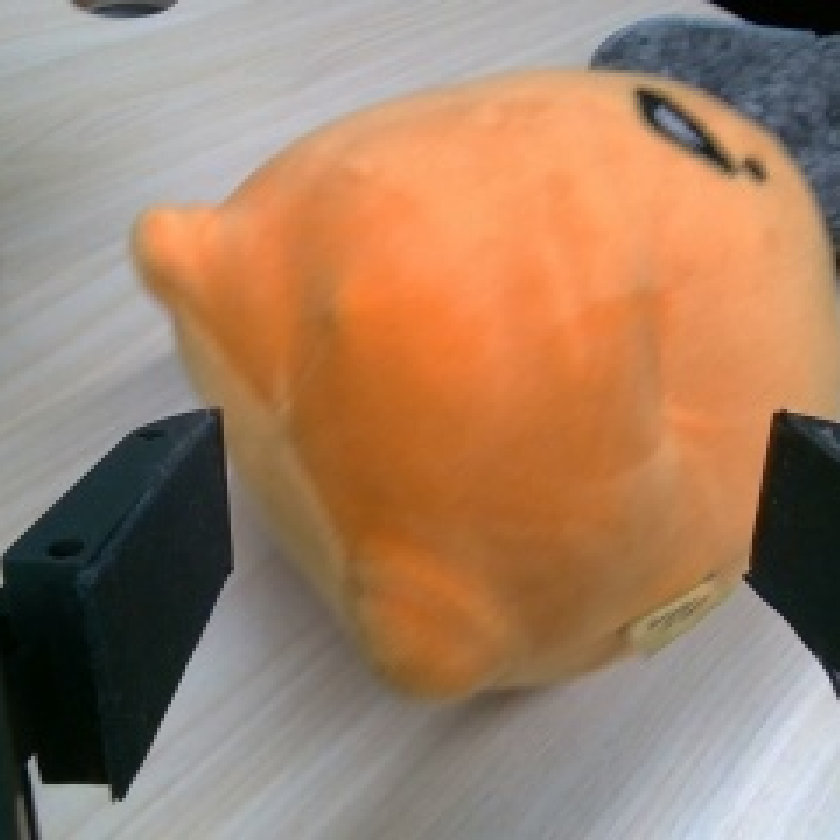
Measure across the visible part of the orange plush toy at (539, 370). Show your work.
True span ≈ 11.7 cm
Endpoints: (409, 94), (666, 639)
Span in the image = sqrt((666 - 409)^2 + (639 - 94)^2) = 603 px
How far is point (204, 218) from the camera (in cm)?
15.3
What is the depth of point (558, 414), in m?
0.121
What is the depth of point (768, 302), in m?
0.140
